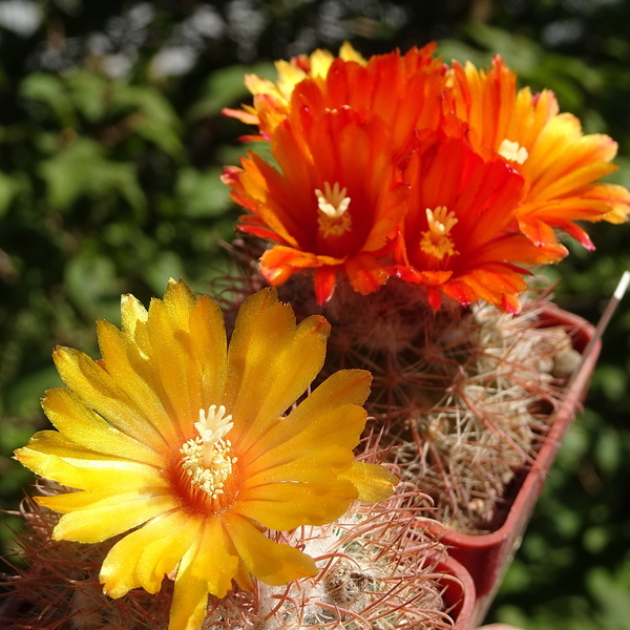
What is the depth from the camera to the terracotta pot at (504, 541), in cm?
24.8
